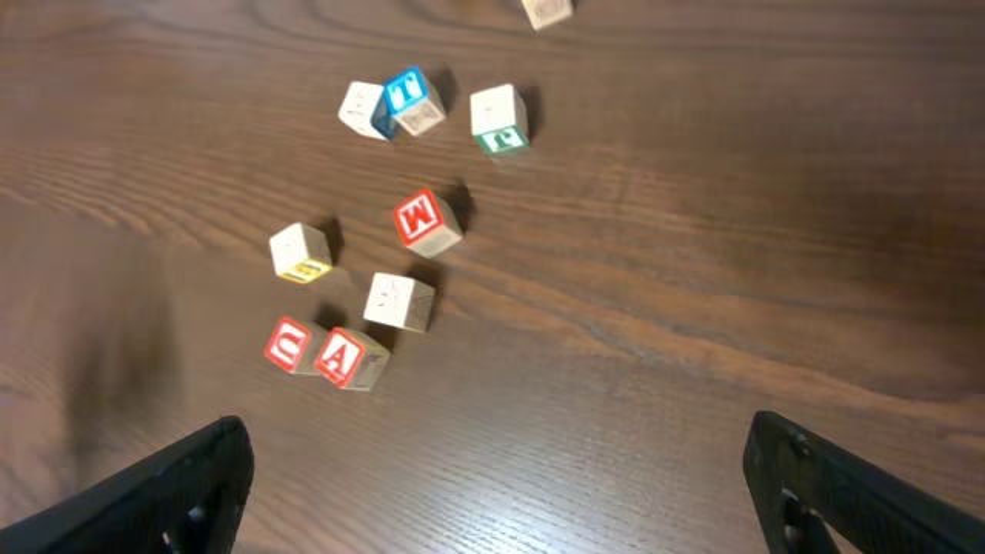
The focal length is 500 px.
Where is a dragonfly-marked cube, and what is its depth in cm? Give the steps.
Location: (411, 97)
Endpoints: (397, 75), (430, 129)
Apparent span = √((430 − 397)² + (129 − 75)²) = 63 px
Actual span ≈ 4.3 cm
Depth = focal length × actual span / apparent span = 500 × 4.3 / 63 = 34.1 cm
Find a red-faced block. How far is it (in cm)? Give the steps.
Location: (296, 339)
Endpoints: (289, 371), (301, 323)
Apparent span = √((301 − 289)² + (371 − 323)²) = 49 px
Actual span ≈ 3.3 cm
Depth = focal length × actual span / apparent span = 500 × 3.3 / 49 = 33.7 cm
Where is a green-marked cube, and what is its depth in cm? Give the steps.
Location: (497, 106)
Endpoints: (491, 90), (507, 151)
Apparent span = √((507 − 491)² + (151 − 90)²) = 63 px
Actual span ≈ 4.0 cm
Depth = focal length × actual span / apparent span = 500 × 4.0 / 63 = 31.7 cm
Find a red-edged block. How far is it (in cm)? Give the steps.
Location: (350, 362)
Endpoints: (324, 344), (377, 376)
Apparent span = √((377 − 324)² + (376 − 344)²) = 62 px
Actual span ≈ 4.0 cm
Depth = focal length × actual span / apparent span = 500 × 4.0 / 62 = 32.3 cm
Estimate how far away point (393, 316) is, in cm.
31.0
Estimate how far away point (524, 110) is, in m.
0.336
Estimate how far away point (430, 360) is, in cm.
32.6
